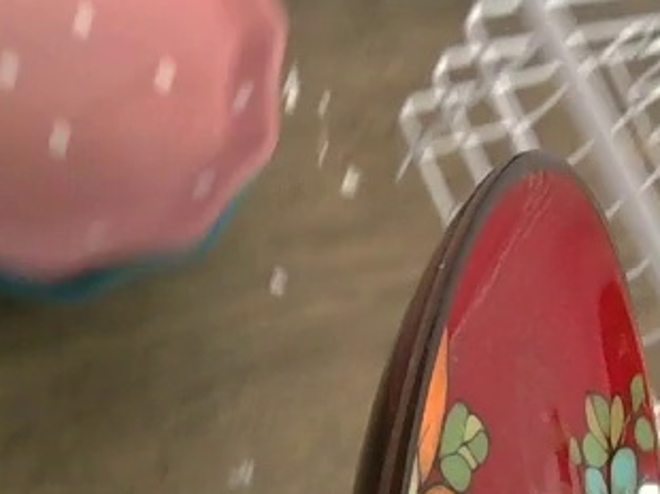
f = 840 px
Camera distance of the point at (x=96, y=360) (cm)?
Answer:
27.0 cm.
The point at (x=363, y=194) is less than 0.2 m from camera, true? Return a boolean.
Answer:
False
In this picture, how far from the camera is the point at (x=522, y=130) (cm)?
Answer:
43.3 cm.
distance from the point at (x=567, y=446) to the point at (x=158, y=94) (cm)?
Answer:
18.8 cm.
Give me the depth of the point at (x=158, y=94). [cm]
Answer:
29.2 cm.
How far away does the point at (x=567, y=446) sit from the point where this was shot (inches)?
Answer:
6.7 in.
